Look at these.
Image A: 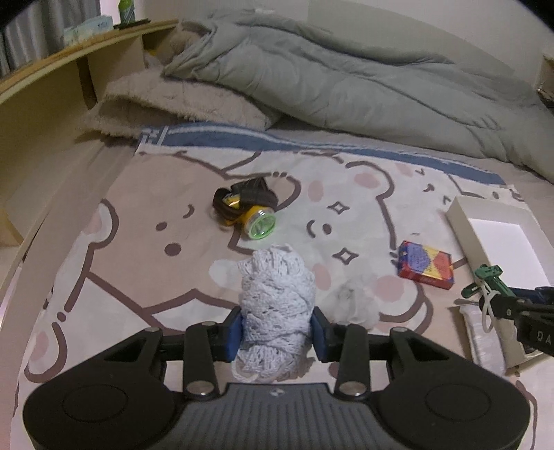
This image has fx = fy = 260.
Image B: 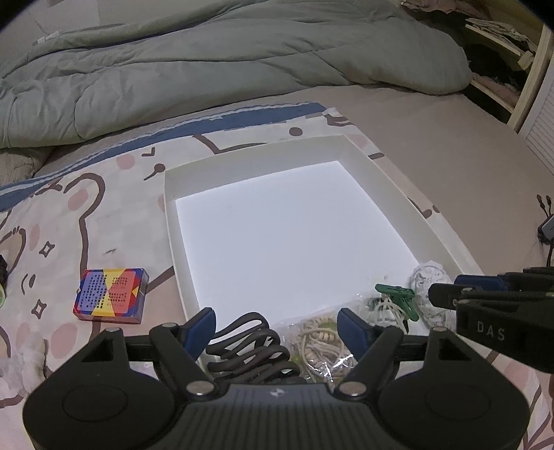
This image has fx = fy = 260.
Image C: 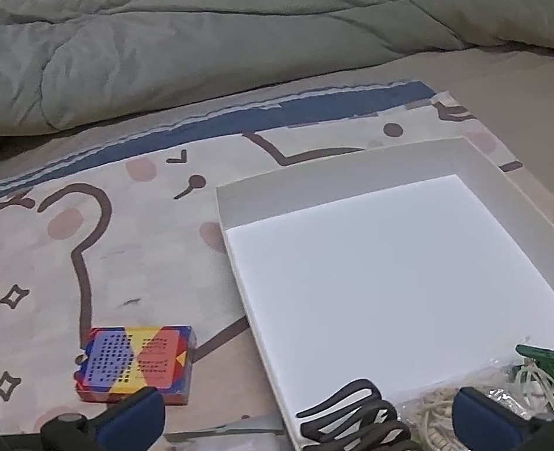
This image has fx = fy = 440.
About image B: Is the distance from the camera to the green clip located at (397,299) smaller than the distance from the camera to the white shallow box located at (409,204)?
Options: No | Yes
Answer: Yes
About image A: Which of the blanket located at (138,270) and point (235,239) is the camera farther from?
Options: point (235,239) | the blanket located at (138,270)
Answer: point (235,239)
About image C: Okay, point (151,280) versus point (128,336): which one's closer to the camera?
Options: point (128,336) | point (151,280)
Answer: point (128,336)
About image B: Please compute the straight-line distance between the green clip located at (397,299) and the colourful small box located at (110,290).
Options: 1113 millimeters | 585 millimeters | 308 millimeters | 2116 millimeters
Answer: 308 millimeters
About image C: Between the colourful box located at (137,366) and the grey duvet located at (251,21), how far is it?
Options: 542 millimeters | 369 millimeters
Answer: 542 millimeters
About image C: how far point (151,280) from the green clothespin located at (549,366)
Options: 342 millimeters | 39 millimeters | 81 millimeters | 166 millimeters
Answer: 342 millimeters
